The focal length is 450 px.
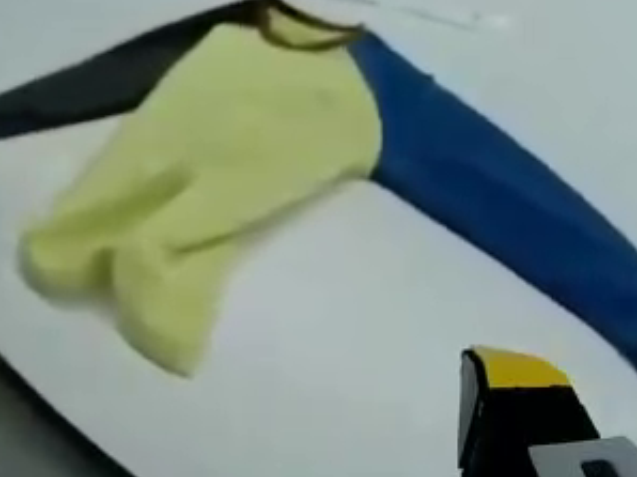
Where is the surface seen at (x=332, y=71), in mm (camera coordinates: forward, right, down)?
(444, 19, -168)

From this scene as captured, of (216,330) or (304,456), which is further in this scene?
(216,330)

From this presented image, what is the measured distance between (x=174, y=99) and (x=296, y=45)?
16.1cm

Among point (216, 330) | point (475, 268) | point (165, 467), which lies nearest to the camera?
point (165, 467)

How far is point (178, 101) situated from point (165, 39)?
143 millimetres

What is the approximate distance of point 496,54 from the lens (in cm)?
47.8

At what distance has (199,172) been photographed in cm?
33.4

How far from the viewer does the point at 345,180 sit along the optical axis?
372 mm

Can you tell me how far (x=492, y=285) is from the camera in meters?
0.319

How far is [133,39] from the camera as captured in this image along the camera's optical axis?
1.632ft

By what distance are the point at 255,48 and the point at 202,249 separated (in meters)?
0.272

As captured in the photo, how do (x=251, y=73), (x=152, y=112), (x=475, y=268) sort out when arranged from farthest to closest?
(x=251, y=73), (x=152, y=112), (x=475, y=268)

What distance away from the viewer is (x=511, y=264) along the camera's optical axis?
0.326m

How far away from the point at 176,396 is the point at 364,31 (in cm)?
42.4

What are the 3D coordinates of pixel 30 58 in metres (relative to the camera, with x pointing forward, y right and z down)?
(0.493, -0.386, -0.240)

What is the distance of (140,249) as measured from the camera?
11.08 inches

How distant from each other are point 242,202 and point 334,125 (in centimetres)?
11.9

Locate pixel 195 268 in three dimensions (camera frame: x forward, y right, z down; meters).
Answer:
(0.303, -0.083, 0.021)

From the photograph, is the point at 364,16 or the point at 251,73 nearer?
the point at 251,73

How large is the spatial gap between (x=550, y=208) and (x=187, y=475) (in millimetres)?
331

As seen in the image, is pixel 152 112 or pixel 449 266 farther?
pixel 152 112

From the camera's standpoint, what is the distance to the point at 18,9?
23.43 inches

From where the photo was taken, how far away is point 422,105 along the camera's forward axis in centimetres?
41.9
